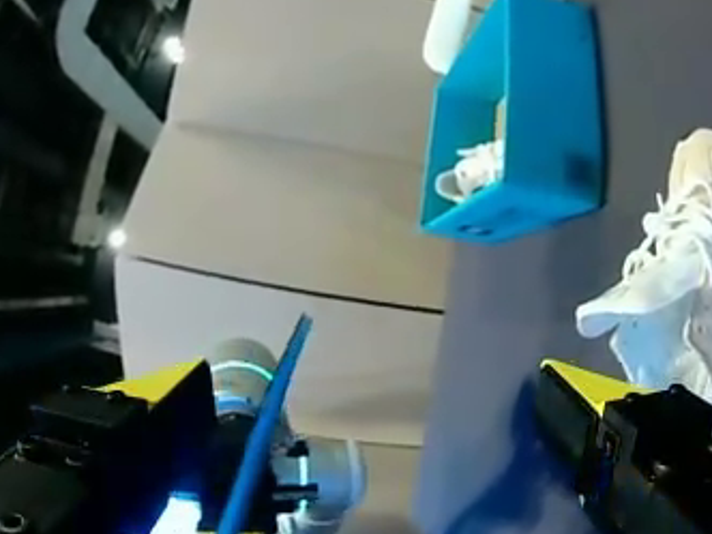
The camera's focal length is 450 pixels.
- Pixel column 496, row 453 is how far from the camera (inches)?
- It's roughly 25.9 inches from the lens.
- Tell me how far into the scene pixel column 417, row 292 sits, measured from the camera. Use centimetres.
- 184.2 centimetres or so.
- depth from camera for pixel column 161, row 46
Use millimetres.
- Roughly 4787 millimetres from the viewpoint.
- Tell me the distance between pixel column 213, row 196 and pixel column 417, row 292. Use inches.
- Looks like 37.0 inches.
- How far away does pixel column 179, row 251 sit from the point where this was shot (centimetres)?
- Roughly 172.6 centimetres.
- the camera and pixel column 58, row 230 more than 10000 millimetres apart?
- Nope
